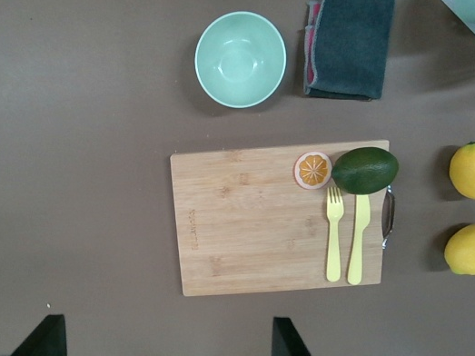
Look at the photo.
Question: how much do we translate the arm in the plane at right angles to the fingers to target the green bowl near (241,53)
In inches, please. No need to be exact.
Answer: right: 3, up: 9

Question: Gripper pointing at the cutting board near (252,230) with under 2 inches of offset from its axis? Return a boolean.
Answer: false

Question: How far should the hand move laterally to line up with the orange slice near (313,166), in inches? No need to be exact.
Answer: right: 8

